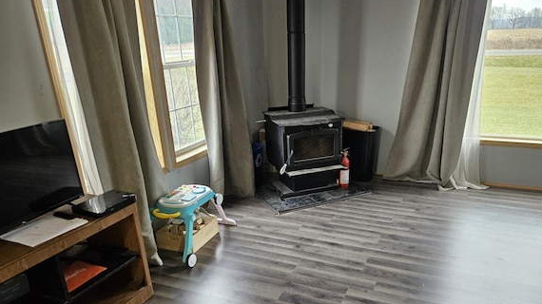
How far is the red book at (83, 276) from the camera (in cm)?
201.2
